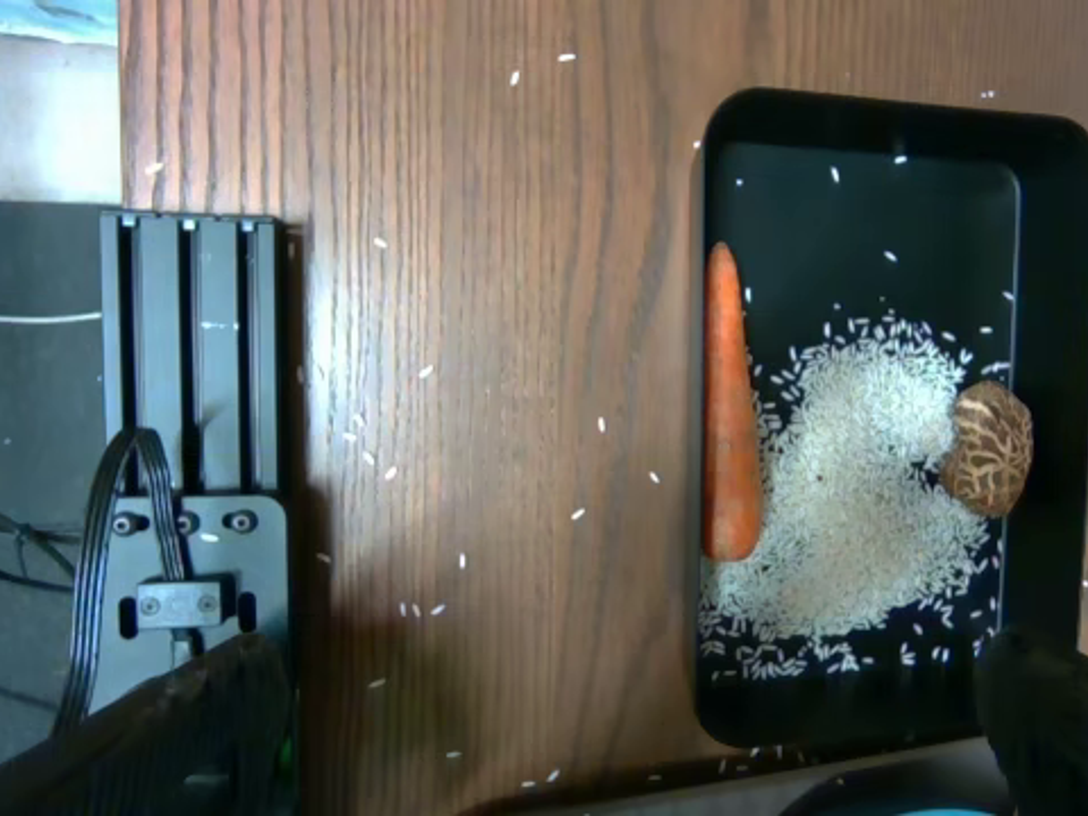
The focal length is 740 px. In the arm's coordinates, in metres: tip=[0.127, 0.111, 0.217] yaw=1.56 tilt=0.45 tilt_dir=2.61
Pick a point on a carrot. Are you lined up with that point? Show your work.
Carrot: pixel (731, 429)
Going straight down, the gripper lands at: (508, 451)
Error right in the picture ≈ 0.091 m
Error up in the picture ≈ 0.011 m
Picture right, in the arm's axes = (cos(yaw), sin(yaw)) = (cos(1.56), sin(1.56)) = (0.011, 1.000)
Picture up, in the arm's axes = (-sin(yaw), cos(yaw)) = (-1.000, 0.011)
Move = error right × picture right + error up × picture up = 0.091 × (0.011, 1.000) + 0.011 × (-1.000, 0.011) = (-0.010, 0.091) m
New position = tip + move = (0.127, 0.111) + (-0.010, 0.091) = (0.117, 0.202) m
Distance to move = √((-0.010)² + 0.091²) = 0.092 m
Lined up (within 0.02 m)? 0.092 ≥ 0.02, so no
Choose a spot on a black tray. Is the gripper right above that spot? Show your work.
Black tray: pixel (982, 207)
Going straight down, the gripper lands at: (508, 451)
Error right in the picture ≈ 0.227 m
Error up in the picture ≈ 0.114 m
Picture right, in the arm's axes = (cos(yaw), sin(yaw)) = (cos(1.56), sin(1.56)) = (0.011, 1.000)
Picture up, in the arm's axes = (-sin(yaw), cos(yaw)) = (-1.000, 0.011)
Move = error right × picture right + error up × picture up = 0.227 × (0.011, 1.000) + 0.114 × (-1.000, 0.011) = (-0.112, 0.228) m
New position = tip + move = (0.127, 0.111) + (-0.112, 0.228) = (0.015, 0.339) m
Distance to move = √((-0.112)² + 0.228²) = 0.254 m
Lined up (within 0.02 m)? 0.254 ≥ 0.02, so no
